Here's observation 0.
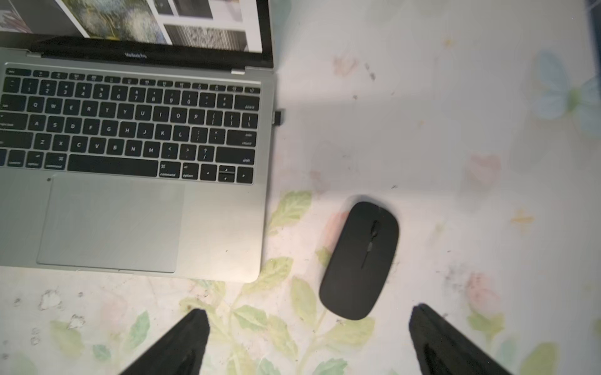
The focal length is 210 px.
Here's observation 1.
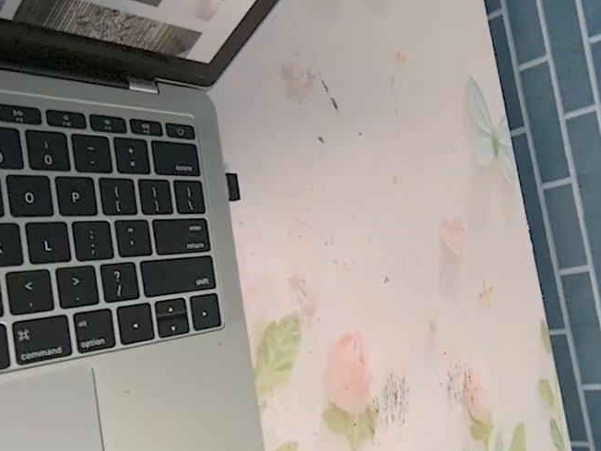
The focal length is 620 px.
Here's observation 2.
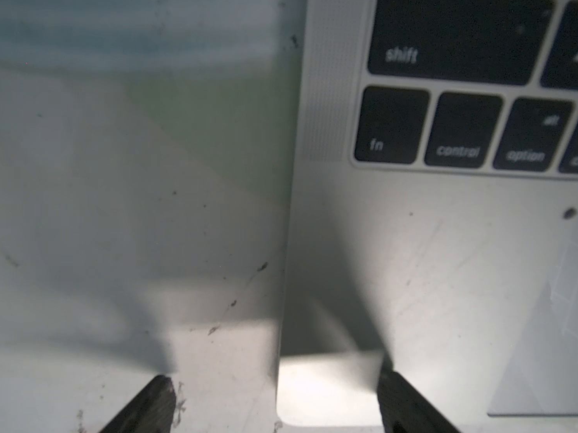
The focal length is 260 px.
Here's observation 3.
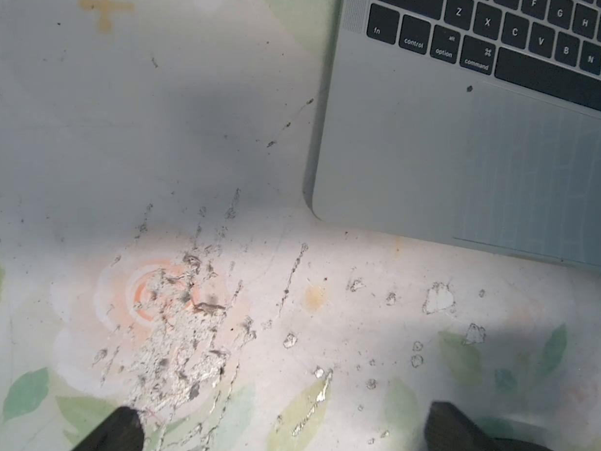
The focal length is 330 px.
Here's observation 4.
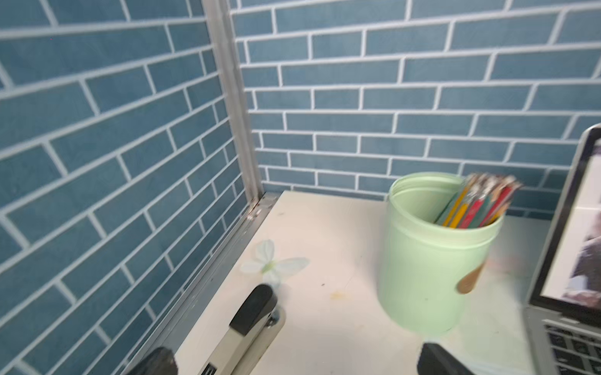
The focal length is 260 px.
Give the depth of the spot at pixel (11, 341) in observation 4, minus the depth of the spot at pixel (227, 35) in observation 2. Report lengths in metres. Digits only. 0.172
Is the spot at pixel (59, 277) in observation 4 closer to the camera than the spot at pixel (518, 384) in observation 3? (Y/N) N.
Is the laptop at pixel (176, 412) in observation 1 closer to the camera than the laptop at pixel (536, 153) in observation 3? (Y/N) N.
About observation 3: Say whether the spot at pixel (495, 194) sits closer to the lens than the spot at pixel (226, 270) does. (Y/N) N.
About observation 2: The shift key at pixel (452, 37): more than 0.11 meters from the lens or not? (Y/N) N.
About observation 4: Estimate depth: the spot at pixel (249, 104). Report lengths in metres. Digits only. 0.565
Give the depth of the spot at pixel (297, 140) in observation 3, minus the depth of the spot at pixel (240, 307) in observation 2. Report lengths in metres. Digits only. 0.086
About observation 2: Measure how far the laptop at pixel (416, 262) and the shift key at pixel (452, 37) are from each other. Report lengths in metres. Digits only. 0.054
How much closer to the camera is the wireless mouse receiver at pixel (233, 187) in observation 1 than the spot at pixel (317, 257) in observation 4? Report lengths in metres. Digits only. 0.067
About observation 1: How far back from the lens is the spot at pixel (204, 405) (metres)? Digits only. 0.324
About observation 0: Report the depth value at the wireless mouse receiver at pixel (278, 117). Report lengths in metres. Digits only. 0.238
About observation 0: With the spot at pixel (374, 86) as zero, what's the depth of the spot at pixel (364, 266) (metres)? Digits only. -0.038
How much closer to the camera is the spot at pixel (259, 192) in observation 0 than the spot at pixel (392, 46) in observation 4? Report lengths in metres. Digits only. 0.203
